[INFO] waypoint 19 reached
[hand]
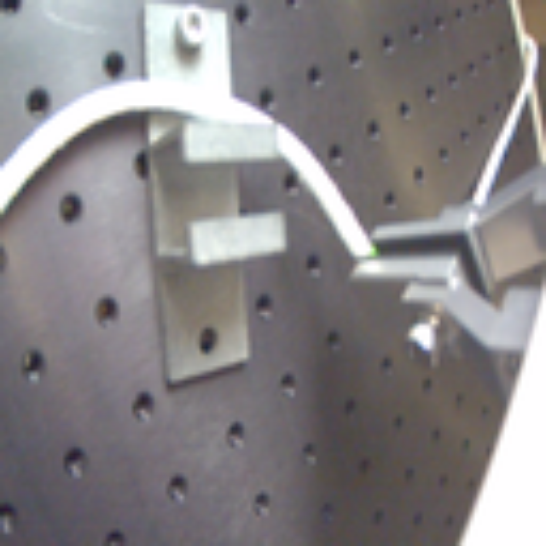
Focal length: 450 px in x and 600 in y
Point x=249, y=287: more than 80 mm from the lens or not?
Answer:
Yes
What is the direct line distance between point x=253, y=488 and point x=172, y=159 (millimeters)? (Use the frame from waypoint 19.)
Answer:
90
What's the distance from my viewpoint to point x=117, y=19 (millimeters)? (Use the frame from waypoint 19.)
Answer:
121
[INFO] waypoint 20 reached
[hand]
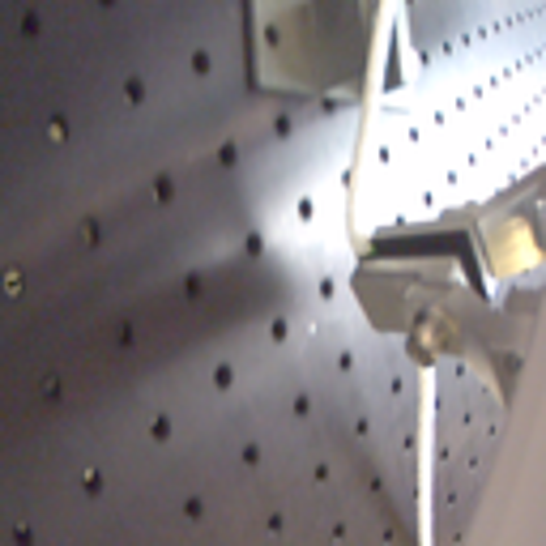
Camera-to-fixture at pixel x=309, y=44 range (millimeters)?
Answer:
159
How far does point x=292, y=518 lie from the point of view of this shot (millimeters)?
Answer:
162
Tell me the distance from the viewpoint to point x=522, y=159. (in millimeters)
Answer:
280
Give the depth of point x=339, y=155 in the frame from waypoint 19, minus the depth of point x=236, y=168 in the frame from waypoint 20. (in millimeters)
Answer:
30
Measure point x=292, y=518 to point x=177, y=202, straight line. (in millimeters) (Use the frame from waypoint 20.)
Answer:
98
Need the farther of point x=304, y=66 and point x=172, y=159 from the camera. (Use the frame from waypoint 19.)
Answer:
point x=304, y=66
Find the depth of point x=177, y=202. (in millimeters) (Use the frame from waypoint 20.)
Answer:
135
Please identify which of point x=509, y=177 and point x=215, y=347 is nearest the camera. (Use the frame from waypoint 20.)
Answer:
point x=215, y=347
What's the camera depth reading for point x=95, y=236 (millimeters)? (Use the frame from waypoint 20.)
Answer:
125
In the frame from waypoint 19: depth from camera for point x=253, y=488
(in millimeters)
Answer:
154
